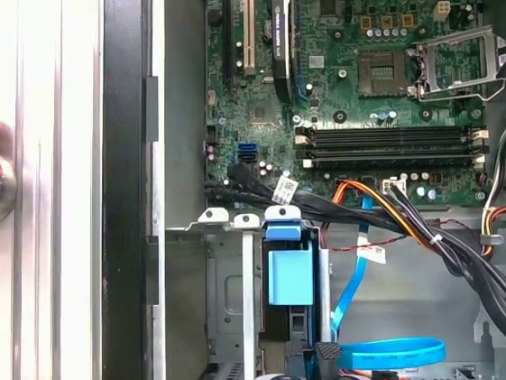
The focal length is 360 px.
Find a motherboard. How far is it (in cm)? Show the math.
Pixel: (317, 85)
Endpoints: (207, 103), (483, 103)
Size in pixels = 483 - 207 = 276 px
True size: about 24.2 cm
Distance from the camera = focal length * true size / size in pixels = 360 * 24.2 / 276 = 31.6 cm
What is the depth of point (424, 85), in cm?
30.9
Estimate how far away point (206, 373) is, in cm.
30.4
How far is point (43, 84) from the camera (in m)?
0.354
